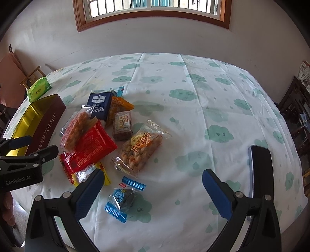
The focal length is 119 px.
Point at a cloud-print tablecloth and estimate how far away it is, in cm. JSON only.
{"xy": [193, 81], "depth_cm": 31.5}
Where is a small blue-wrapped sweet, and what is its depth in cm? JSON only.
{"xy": [122, 197], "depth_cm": 13.2}
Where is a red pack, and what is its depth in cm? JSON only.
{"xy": [91, 149], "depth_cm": 16.7}
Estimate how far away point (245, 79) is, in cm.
36.0
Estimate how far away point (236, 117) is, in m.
0.23
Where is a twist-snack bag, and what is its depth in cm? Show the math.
Location: (141, 148)
Endpoints: (129, 139), (149, 157)
Size in pixels = sqrt((149 - 129)^2 + (157 - 139)^2) = 27 px
Actual size ≈ 4.2 cm
Depth = focal length * actual size / size in pixels = 119 * 4.2 / 27 = 18.5 cm
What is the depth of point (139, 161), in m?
0.17
